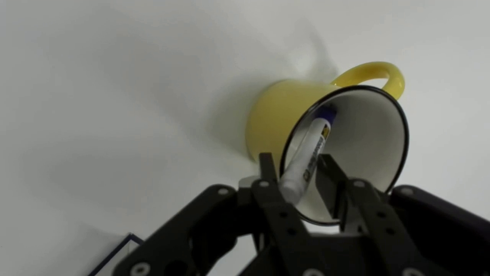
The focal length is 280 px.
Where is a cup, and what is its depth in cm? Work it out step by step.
Pixel: (366, 145)
Opposite edges: (252, 107), (408, 130)
Size in pixels = sqrt((408 - 252)**2 + (130 - 107)**2) = 158 px
Real size ~ 11.4 cm
Distance = focal length * real size / size in pixels = 280 * 11.4 / 158 = 20.2 cm
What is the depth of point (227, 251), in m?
0.12
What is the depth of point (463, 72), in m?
0.31
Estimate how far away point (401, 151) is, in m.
0.19
